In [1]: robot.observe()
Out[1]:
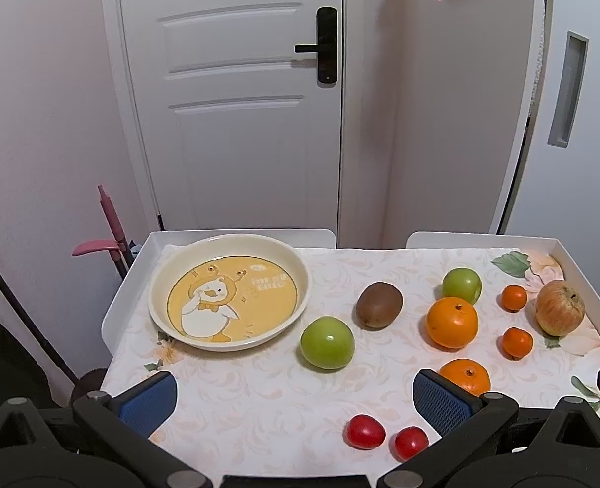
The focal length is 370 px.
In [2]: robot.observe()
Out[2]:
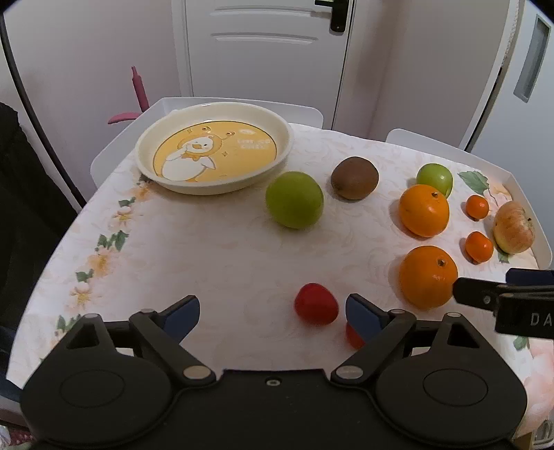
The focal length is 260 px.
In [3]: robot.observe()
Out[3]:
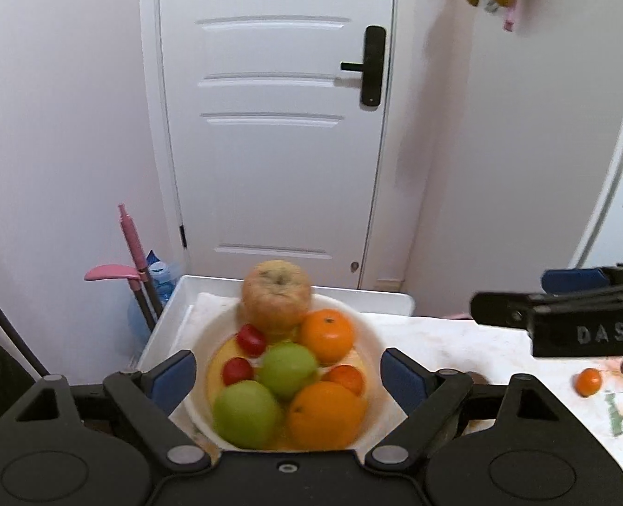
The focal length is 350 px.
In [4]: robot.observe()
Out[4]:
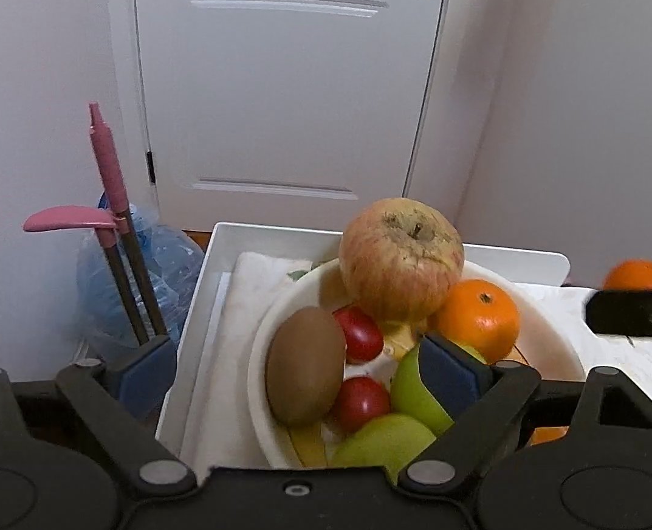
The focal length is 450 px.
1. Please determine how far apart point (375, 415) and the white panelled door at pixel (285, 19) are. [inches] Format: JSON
{"answer_in": 39.4}
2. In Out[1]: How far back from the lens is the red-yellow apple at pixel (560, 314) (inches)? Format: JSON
{"answer_in": 14.1}
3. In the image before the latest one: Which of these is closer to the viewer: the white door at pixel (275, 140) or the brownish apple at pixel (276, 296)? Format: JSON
{"answer": "brownish apple"}
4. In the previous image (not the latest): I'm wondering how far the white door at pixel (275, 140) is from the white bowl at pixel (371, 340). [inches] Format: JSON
{"answer_in": 37.6}
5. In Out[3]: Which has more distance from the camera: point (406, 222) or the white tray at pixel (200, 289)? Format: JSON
{"answer": "point (406, 222)"}
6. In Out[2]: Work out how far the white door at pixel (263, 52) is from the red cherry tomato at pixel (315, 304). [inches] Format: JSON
{"answer_in": 47.0}
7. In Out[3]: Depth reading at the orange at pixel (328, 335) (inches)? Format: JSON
{"answer_in": 12.6}
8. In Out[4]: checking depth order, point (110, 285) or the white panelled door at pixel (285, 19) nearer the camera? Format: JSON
{"answer": "point (110, 285)"}
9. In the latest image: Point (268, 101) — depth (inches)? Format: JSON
{"answer_in": 44.1}
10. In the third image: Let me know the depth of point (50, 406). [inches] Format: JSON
{"answer_in": 2.7}
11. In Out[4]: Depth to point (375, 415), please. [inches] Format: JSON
{"answer_in": 8.5}
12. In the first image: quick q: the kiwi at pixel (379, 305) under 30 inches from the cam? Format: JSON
{"answer": true}
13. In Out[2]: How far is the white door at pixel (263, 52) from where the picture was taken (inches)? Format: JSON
{"answer_in": 37.6}
